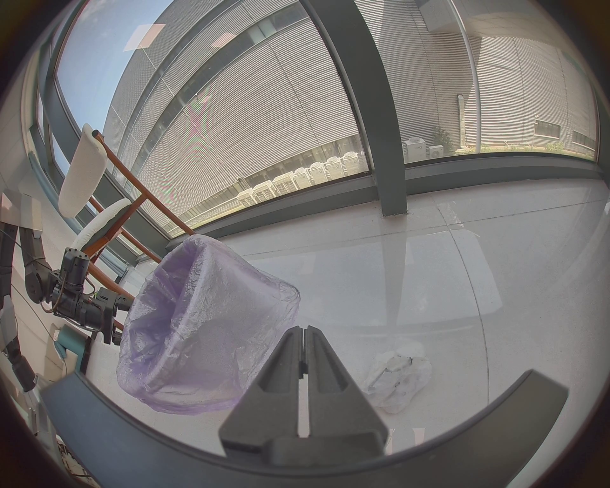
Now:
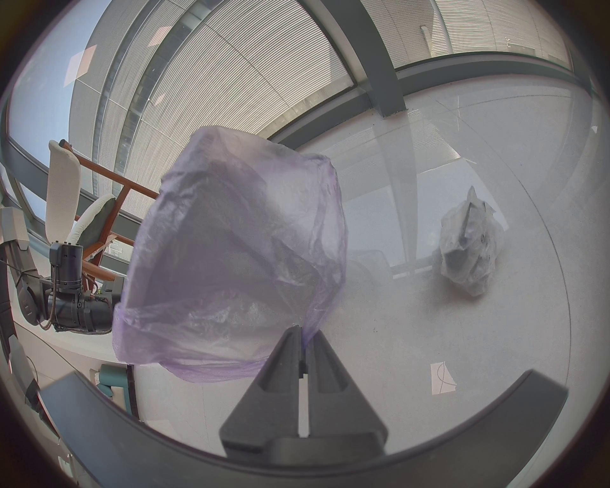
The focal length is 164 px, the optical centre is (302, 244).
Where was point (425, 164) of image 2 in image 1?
[400, 281]
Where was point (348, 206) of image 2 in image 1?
[323, 299]
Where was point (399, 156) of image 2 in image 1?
[381, 265]
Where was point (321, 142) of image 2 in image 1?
[323, 221]
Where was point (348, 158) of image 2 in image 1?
[339, 250]
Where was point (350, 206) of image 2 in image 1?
[324, 300]
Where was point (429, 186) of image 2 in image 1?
[394, 305]
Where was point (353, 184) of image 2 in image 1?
[334, 279]
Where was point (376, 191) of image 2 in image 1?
[350, 294]
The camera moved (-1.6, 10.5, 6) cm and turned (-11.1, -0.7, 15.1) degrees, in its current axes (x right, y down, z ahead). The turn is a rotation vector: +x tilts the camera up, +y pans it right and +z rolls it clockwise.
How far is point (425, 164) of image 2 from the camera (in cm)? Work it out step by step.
Same point in image 1: (400, 281)
Lens distortion: too large to triangulate
Depth ~ 22.9 cm
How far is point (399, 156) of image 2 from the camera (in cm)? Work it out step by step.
Same point in image 1: (381, 265)
Lens distortion: too large to triangulate
Depth ~ 26.4 cm
